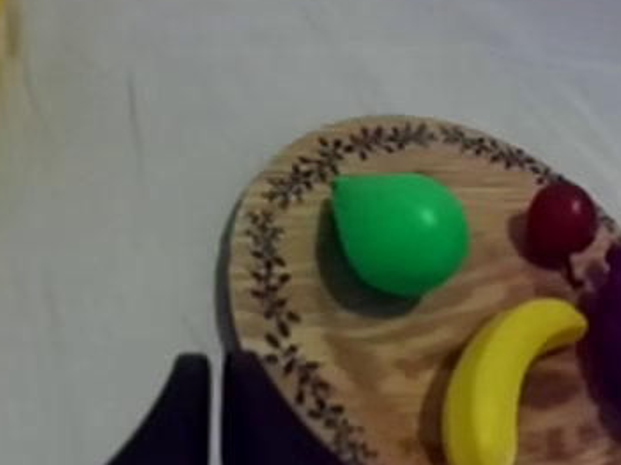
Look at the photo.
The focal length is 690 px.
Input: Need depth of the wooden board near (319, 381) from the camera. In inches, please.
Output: 13.0 inches.
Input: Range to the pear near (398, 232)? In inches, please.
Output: 13.8 inches.
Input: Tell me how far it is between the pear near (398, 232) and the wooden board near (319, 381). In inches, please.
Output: 3.4 inches.
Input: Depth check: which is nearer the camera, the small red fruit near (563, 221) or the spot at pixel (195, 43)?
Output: The small red fruit near (563, 221).
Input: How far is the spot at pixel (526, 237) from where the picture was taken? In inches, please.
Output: 17.2 inches.
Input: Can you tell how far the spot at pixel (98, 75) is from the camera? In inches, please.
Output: 17.6 inches.
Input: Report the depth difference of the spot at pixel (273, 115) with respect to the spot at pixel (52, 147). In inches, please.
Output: 2.7 inches.
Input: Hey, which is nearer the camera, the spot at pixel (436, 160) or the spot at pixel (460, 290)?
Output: The spot at pixel (460, 290).
